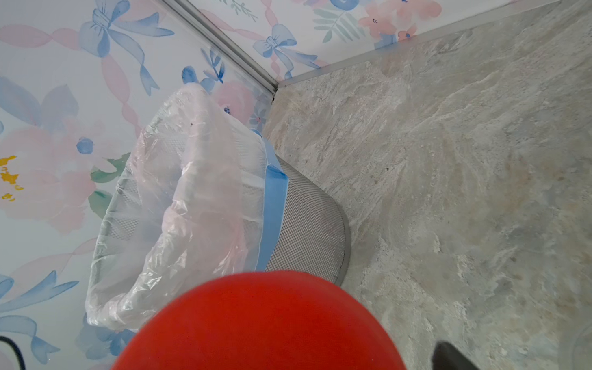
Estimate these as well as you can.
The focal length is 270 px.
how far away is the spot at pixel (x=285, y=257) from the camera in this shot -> 32.8 cm
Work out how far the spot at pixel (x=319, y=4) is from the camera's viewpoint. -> 55.2 cm
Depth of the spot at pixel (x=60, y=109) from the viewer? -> 55.3 cm
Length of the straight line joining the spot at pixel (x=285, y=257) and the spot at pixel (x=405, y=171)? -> 22.6 cm
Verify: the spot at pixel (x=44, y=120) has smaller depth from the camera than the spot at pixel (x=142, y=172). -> No
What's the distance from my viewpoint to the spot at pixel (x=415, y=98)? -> 45.0 cm
